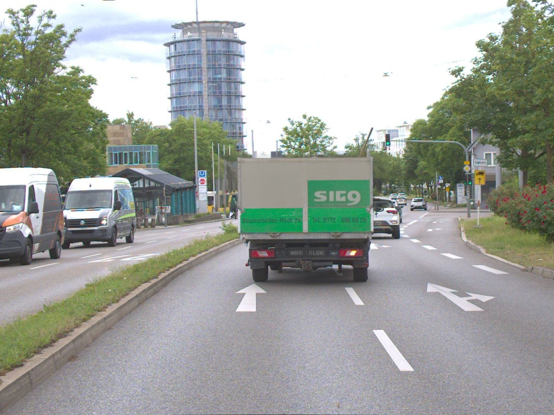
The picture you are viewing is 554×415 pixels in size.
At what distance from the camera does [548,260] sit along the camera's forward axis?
25406mm

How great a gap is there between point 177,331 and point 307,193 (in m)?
5.87

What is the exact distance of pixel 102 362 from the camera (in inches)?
422

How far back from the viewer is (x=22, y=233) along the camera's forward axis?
98.4 feet

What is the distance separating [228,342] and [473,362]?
104 inches

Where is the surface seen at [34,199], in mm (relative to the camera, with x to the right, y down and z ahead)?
(-6585, -227, 32194)

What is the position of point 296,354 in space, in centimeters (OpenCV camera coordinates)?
(19, 141, 1144)

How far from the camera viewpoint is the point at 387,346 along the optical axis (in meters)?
11.8

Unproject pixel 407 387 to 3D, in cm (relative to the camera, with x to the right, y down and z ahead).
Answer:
(104, 142, 944)

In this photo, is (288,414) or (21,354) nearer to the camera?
(288,414)

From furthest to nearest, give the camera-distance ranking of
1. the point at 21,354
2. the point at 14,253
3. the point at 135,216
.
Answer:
1. the point at 135,216
2. the point at 14,253
3. the point at 21,354

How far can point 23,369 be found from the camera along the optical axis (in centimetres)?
925

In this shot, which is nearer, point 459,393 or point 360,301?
point 459,393

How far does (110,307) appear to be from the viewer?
550 inches

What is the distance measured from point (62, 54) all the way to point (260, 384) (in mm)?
65601

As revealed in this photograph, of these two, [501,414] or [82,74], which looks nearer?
[501,414]

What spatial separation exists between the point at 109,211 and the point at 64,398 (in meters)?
34.4

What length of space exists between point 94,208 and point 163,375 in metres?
33.8

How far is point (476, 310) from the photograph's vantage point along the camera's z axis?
606 inches

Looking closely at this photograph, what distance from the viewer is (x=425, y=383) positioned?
9.56 metres

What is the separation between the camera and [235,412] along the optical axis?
8.29m

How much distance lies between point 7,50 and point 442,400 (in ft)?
236

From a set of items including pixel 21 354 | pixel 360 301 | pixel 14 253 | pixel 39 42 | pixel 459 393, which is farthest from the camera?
pixel 39 42
